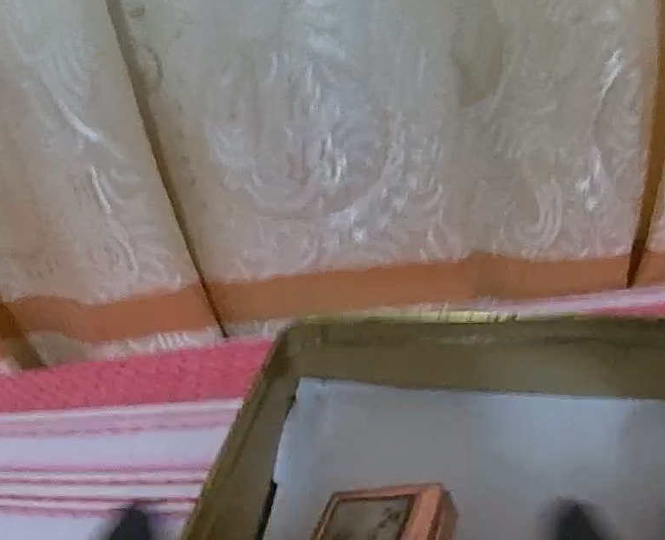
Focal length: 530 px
[request] Tell me which of the spot at 531,371 and the spot at 413,301 is more distant from the lens. Answer in a sentence.
[reply] Between the spot at 531,371 and the spot at 413,301, the more distant from the lens is the spot at 413,301.
[request] Taking the spot at 390,3 as the reference, how far behind it is the spot at 371,190 in depth? Round it. Answer in a sentence.
[reply] With the spot at 390,3 set to zero depth, the spot at 371,190 sits at 5cm.
[request] How far off is the spot at 158,70 from whoever took this picture? Round it. Answer in a sentence.
[reply] Relative to the camera, the spot at 158,70 sits at a depth of 25cm.
[request] 50cm — is the spot at 109,319 closer than that to the camera?
[reply] Yes
[request] How far is the spot at 146,200 from me, looking through this camera? Round it. Answer in a sentence.
[reply] The camera sees the spot at 146,200 at a depth of 27cm.
[request] How much distance lies between the spot at 109,319 and the spot at 390,3, point to point? Round it. Answer in a sentence.
[reply] A string stretched from the spot at 109,319 to the spot at 390,3 would measure 24cm.
